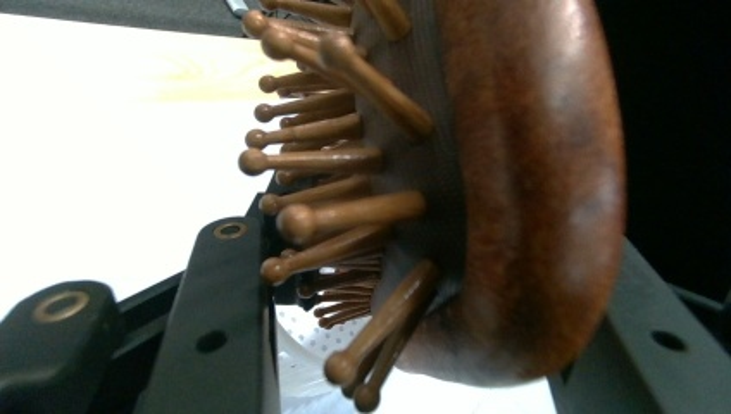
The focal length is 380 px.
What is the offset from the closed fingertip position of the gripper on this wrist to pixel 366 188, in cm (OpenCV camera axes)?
(-0.5, 0.1, -2.8)

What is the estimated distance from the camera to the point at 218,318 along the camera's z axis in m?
0.06

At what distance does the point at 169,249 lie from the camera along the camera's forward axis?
216mm

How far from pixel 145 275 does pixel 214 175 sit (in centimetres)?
8.4

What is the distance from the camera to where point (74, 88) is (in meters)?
0.24

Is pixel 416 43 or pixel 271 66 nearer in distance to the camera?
pixel 416 43

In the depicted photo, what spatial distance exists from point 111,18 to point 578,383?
4.328 feet

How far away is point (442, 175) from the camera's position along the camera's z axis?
0.06m

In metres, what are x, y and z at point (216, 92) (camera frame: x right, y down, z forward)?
(-0.123, -0.095, 0.308)

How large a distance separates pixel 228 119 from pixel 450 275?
0.28 m

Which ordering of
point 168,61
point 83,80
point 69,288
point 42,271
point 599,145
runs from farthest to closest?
point 168,61
point 83,80
point 42,271
point 69,288
point 599,145

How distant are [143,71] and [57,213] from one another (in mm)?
139

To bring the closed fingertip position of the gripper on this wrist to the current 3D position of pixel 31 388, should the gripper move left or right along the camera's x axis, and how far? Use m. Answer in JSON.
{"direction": "left", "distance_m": 0.050}

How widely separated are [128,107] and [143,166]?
0.05m

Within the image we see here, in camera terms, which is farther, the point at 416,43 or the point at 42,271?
the point at 42,271

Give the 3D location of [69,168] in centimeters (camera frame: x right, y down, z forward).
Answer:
(-16.7, -2.2, 20.9)

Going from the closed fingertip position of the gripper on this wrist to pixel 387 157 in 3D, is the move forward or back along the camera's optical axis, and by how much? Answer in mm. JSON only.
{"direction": "back", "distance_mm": 33}

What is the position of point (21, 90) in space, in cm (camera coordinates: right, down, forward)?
(-20.8, -7.1, 22.5)

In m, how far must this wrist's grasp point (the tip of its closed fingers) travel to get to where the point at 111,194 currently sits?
0.18

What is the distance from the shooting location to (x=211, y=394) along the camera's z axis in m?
0.05

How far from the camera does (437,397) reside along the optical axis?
0.870ft

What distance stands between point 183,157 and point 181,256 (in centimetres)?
7.3

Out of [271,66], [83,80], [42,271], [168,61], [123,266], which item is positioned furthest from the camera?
[271,66]

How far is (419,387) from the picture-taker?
10.28 inches

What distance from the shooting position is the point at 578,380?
62mm

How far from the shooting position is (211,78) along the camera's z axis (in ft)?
1.03

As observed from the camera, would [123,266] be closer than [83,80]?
Yes
